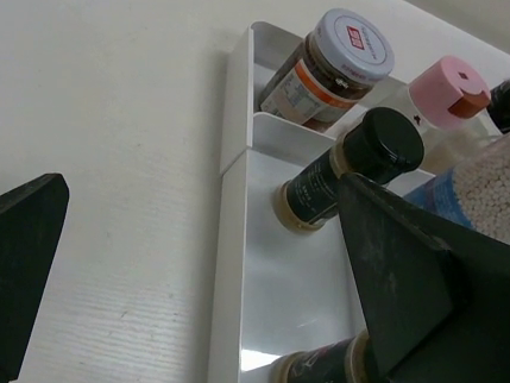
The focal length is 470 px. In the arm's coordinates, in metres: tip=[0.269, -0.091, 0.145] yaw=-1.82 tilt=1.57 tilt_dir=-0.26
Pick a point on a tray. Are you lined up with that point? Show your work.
Tray: pixel (285, 297)
Going straight down, the gripper lands at: (93, 309)
Offset right in the image ≈ 0.119 m
Offset up in the image ≈ 0.022 m
Image right, in the arm's axes = (cos(yaw), sin(yaw)) = (cos(-1.82), sin(-1.82)) = (-0.247, -0.969)
Image up, in the arm's axes = (-sin(yaw), cos(yaw)) = (0.969, -0.247)
Move = offset right * image right + offset up * image up = 0.119 * (-0.247, -0.969) + 0.022 * (0.969, -0.247) = (-0.008, -0.121) m
Target = tip + move = (0.269, -0.091) + (-0.008, -0.121) = (0.261, -0.212) m
Length of the move = sqrt((-0.008)^2 + (-0.121)^2) = 0.121 m
Lined up (within 0.02 m)? 0.121 >= 0.02, so no
